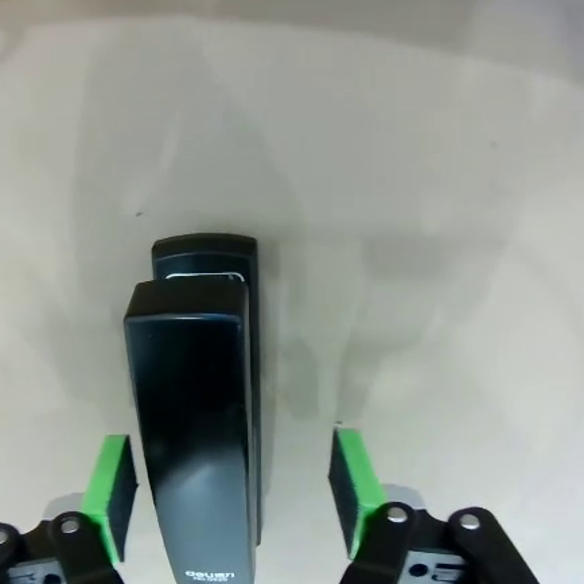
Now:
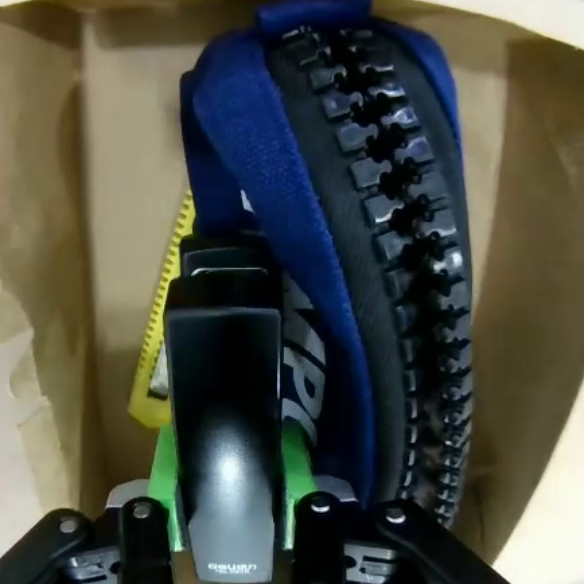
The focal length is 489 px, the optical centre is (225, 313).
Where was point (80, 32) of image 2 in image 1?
out of view
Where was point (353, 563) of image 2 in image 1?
on the gripper
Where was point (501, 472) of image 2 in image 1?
out of view
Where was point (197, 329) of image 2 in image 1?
moved
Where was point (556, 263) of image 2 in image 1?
out of view
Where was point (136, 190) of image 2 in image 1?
out of view
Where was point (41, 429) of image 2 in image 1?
out of view
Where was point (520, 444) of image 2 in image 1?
out of view
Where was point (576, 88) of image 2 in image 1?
out of view
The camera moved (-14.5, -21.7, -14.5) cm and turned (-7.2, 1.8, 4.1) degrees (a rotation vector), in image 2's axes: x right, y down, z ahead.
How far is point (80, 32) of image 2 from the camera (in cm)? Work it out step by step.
Match in image 1: out of view, so can't triangulate
Estimated depth ≈ 16.4 cm
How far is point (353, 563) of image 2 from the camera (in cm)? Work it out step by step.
Match in image 1: it moves with the camera, so can't triangulate
Estimated depth ≈ 9.5 cm
